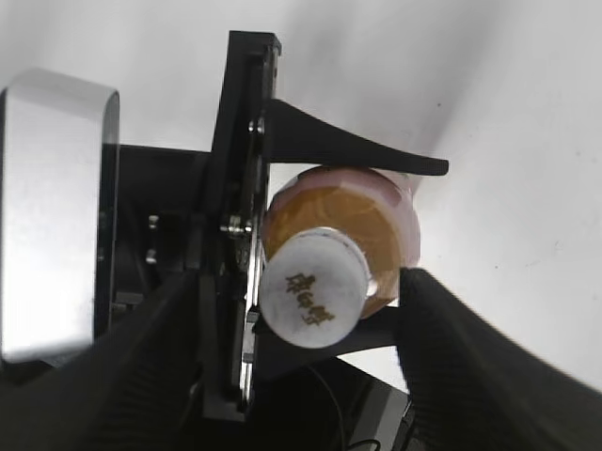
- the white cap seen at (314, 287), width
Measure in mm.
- 28 mm.
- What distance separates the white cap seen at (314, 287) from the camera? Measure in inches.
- 4.8 in.
